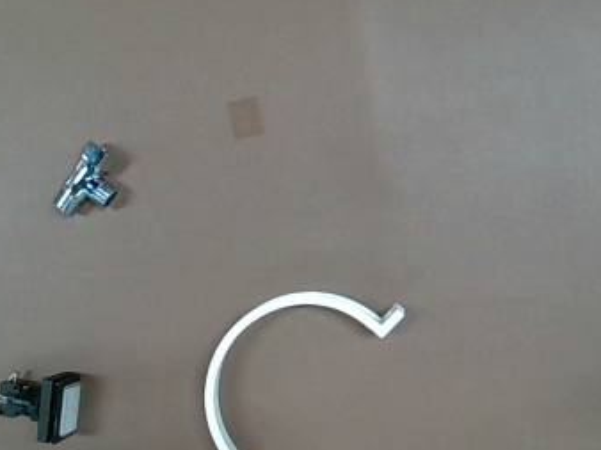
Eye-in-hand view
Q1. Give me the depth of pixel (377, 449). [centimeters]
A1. 53.9 cm from the camera.

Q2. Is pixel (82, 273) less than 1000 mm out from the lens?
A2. Yes

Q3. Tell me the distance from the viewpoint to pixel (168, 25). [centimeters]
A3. The depth is 54.5 cm.

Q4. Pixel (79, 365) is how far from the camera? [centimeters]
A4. About 54.4 cm.

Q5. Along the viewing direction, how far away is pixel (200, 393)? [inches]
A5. Somewhere near 21.3 in.

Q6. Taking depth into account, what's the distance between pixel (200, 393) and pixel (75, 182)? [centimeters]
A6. About 19.2 cm, straight-line.

